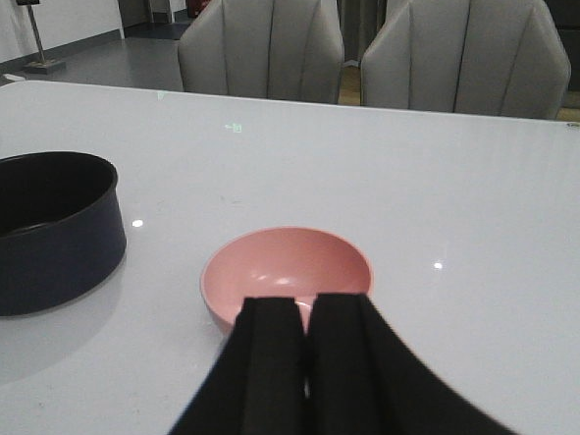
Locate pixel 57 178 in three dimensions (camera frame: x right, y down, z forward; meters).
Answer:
(-0.256, -0.044, 0.538)

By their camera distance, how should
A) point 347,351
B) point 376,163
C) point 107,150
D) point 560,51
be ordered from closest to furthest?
point 347,351, point 376,163, point 107,150, point 560,51

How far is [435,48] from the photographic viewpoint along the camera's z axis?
48.54 inches

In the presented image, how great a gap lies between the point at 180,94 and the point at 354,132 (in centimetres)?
39.4

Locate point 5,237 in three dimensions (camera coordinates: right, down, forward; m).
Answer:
(-0.224, 0.015, 0.387)

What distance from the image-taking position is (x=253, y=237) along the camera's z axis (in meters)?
0.432

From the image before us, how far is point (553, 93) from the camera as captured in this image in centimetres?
108.6

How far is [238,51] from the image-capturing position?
1.408m

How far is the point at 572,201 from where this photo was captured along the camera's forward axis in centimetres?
58.5

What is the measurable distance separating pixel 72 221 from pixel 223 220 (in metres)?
0.185

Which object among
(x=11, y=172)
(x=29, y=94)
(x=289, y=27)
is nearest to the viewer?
(x=11, y=172)

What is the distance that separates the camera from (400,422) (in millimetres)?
71

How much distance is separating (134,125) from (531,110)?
2.935ft

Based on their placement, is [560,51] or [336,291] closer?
[336,291]

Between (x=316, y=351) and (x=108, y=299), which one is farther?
(x=108, y=299)

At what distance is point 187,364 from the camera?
1.253 ft

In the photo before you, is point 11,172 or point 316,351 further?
point 11,172

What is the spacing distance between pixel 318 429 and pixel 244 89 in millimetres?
1436

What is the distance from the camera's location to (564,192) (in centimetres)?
60.2

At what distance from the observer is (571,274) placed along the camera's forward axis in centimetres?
46.7

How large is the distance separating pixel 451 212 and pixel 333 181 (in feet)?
0.518

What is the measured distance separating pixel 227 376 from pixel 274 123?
771mm

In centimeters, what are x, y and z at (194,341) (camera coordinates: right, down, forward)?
(-7.8, 10.1, 40.3)
